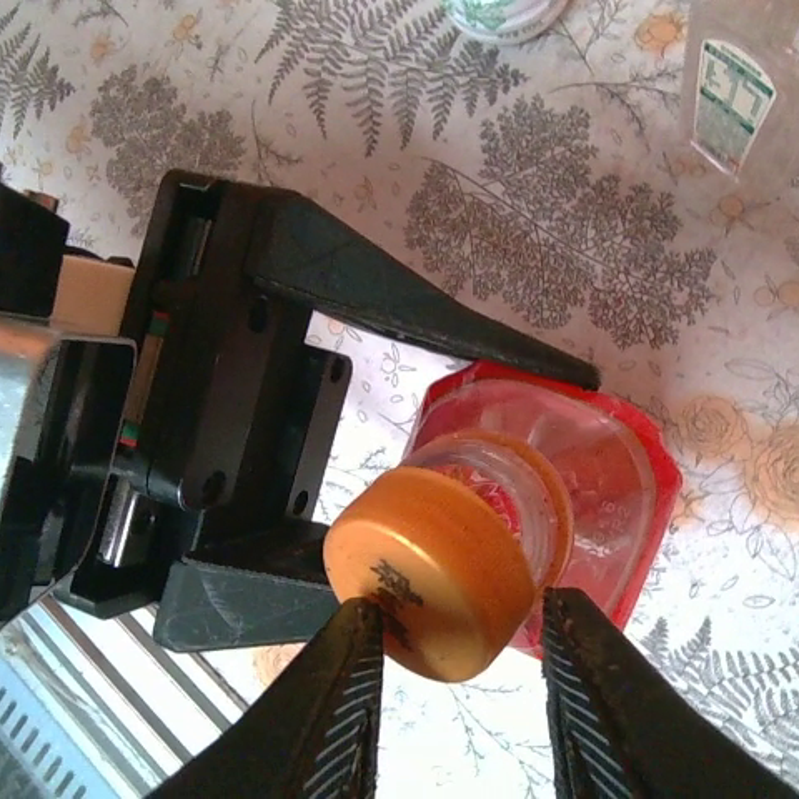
An arrow drawn on the photo from the white bottle at column 779, row 70 to the orange cap at column 418, row 545 points which way horizontally, right or left?
[a] right
[b] left
[b]
Sorting by position in the frame with the highest in the image listed first, which of the white bottle at column 779, row 70 or the orange cap at column 418, row 545 comes first?
[a] the orange cap
[b] the white bottle
[b]
If a robot misplaced the white bottle at column 779, row 70 onto the orange cap at column 418, row 545's location, which direction in the image fixes it, left or right?
[a] right
[b] left
[a]
If fog creeps into the image from the bottom edge, which of the labelled bottle at column 533, row 483 or the white bottle at column 779, row 70 is swallowed first?
[a] the white bottle
[b] the labelled bottle
[b]
